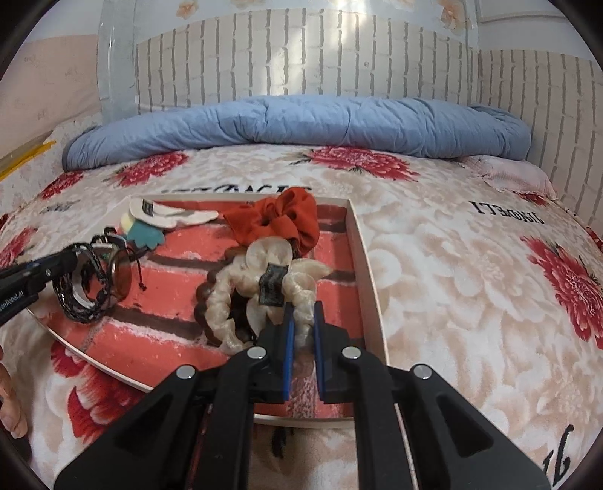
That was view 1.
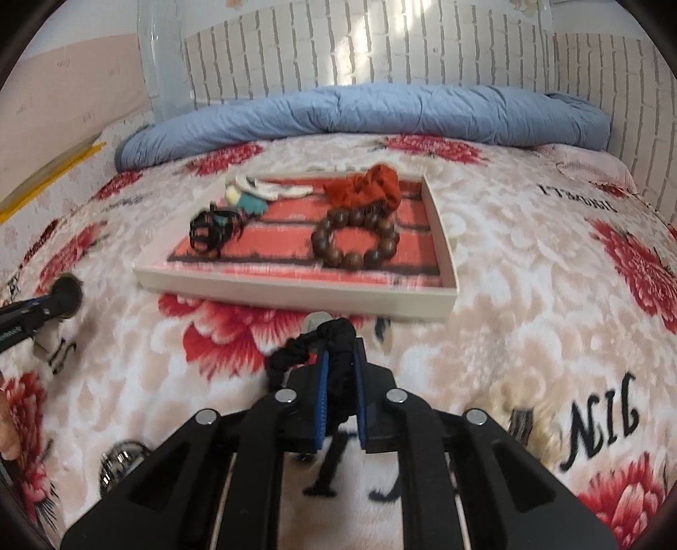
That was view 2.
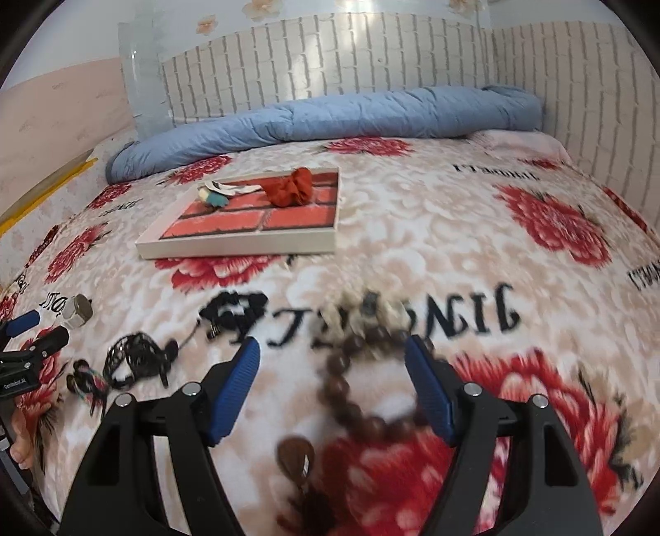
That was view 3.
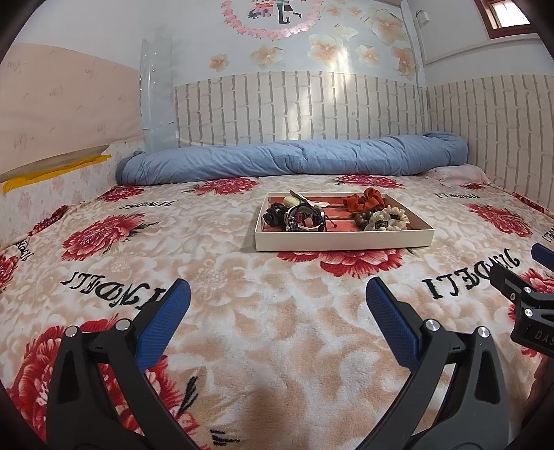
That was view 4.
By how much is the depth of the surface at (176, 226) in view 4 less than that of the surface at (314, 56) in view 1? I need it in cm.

32.8 cm

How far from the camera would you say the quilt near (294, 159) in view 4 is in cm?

around 92.4 cm

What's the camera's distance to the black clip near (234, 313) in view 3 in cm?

around 22.9 cm

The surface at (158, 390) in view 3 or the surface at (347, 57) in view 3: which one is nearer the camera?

the surface at (158, 390) in view 3

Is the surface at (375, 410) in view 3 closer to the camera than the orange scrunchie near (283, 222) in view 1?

yes

